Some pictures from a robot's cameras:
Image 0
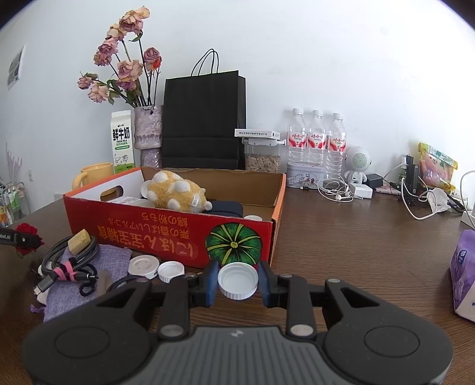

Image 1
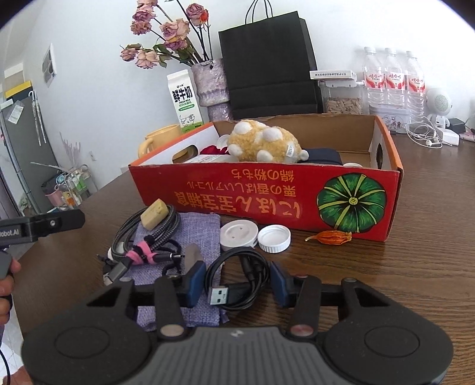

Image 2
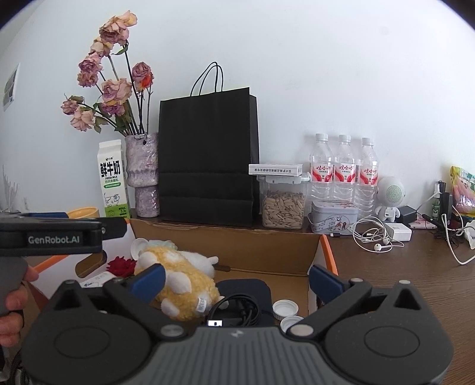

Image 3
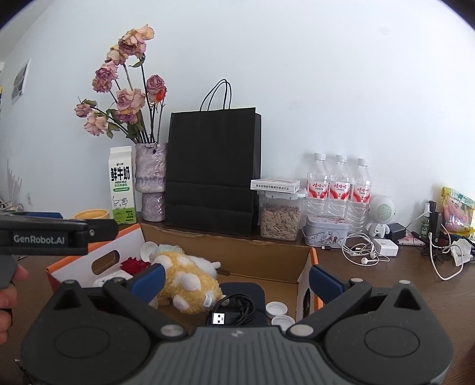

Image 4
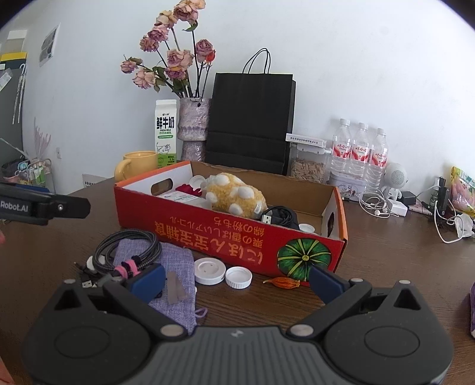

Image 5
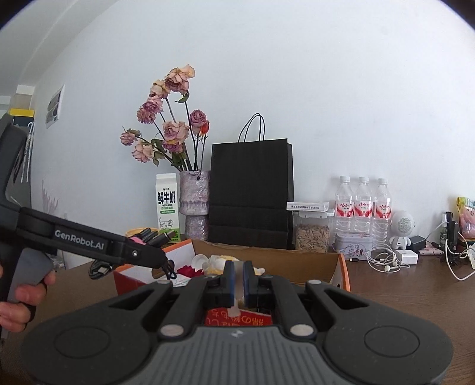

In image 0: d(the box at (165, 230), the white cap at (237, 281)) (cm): 13.6
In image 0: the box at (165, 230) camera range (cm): 23.4
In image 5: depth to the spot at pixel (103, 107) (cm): 102.8
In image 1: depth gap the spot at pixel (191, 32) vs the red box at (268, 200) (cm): 32.1
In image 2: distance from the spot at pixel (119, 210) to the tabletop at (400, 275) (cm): 67.8
